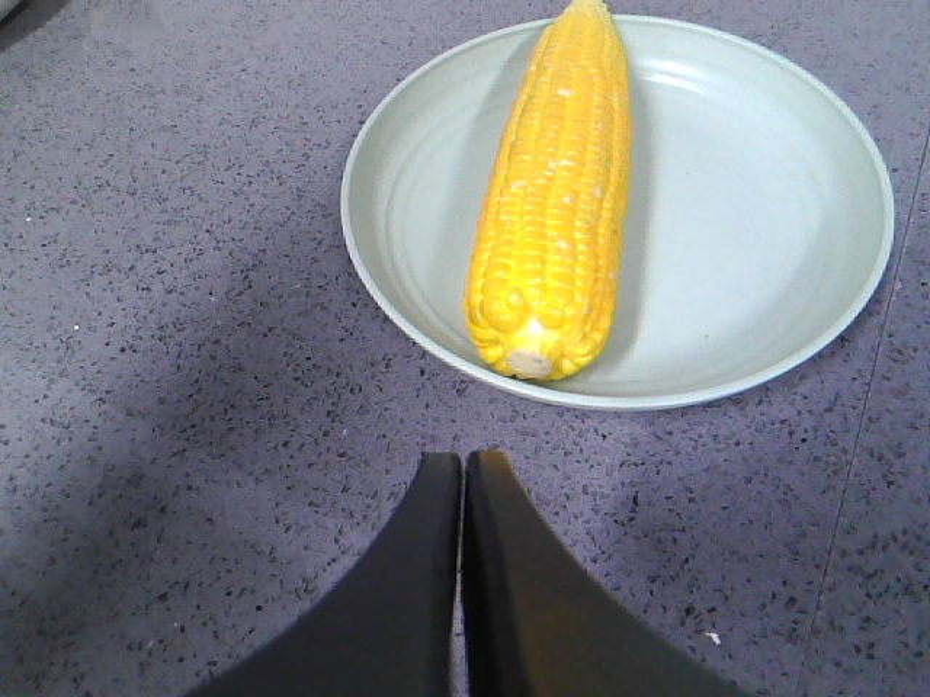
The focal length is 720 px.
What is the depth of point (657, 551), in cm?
21.1
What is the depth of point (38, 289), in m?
0.281
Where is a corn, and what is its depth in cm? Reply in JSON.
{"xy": [541, 294], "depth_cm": 21.2}
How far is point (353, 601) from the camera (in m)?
0.075
